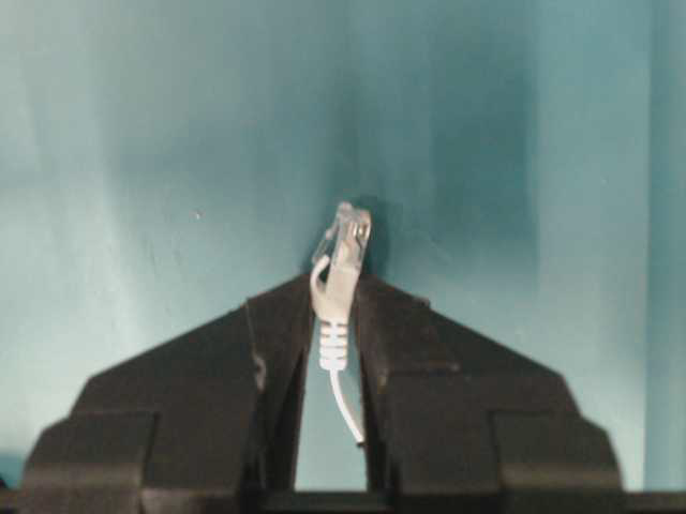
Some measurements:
Q1. Depth of the surface at <600, 95> from the viewer (centimetres)?
A1. 15.5

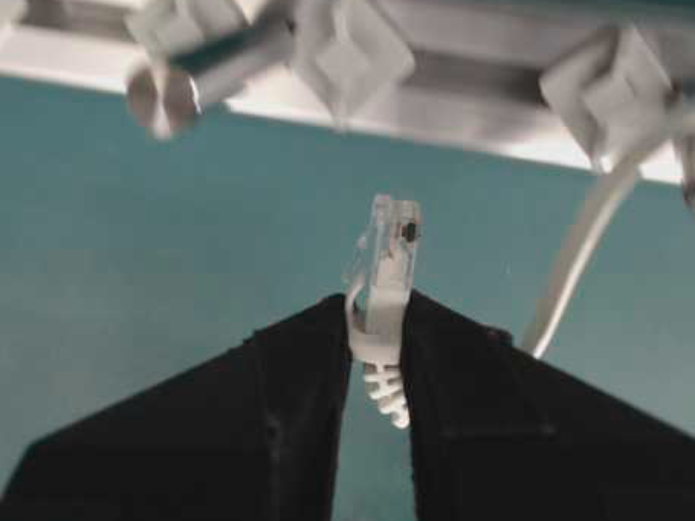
Q2. Depth of the surface at <222, 86> from the viewer (centimetres)?
A2. 16.2

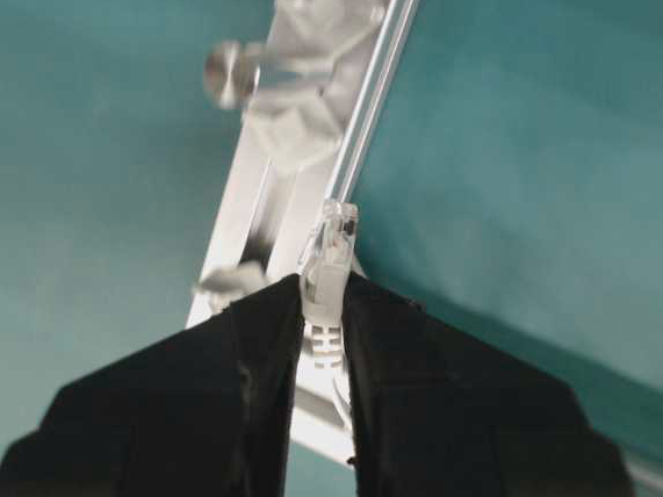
Q3. Depth of the surface at <579, 174> from the viewer (centimetres)?
A3. 21.0

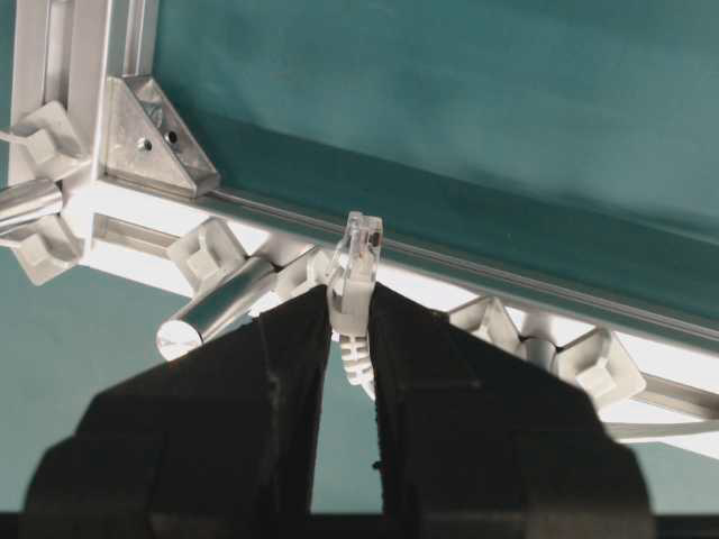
Q4. Depth of the surface at <100, 485> from the viewer (centimetres)?
A4. 6.9

